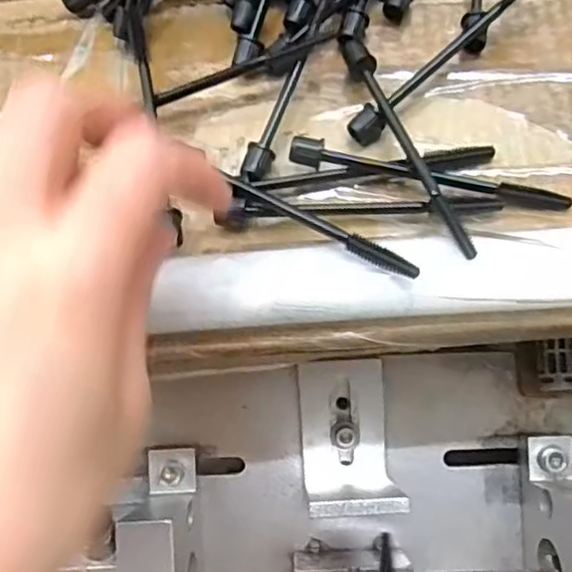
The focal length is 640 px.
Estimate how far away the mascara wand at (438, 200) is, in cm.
22.6
